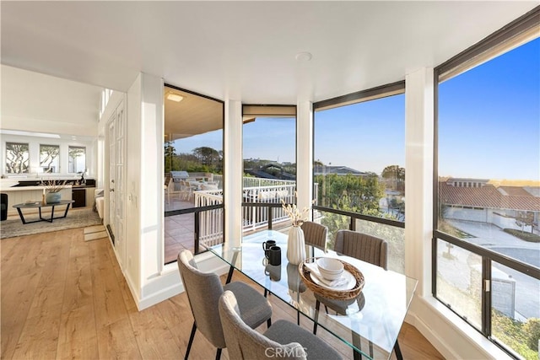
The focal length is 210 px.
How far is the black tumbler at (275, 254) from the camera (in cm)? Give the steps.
Edges: (275, 245), (275, 265)
Real size ≈ 17.1 cm
Size in the image = 265 - 245 = 20 px
Distance = focal length * real size / size in the image = 210 * 17.1 / 20 = 179.6 cm
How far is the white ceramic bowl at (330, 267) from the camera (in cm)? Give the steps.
Edges: (317, 267), (344, 267)
Real size ≈ 18.1 cm
Size in the image = 344 - 317 = 27 px
Distance = focal length * real size / size in the image = 210 * 18.1 / 27 = 140.8 cm
